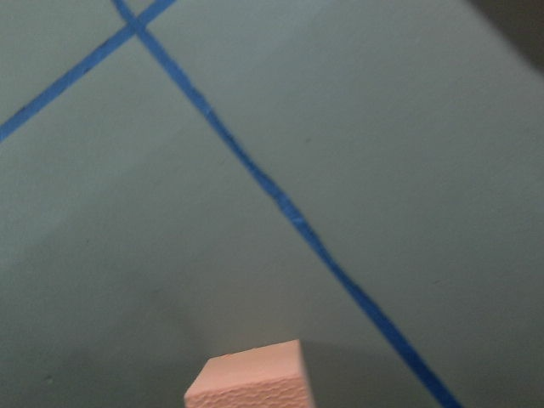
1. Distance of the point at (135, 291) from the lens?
roughly 26.4 cm
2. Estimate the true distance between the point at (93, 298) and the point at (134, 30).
roughly 18.9 cm
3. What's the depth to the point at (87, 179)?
roughly 27.3 cm
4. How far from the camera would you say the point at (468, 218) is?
roughly 25.4 cm
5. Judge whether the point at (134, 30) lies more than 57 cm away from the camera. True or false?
false
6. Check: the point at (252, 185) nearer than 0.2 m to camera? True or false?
false
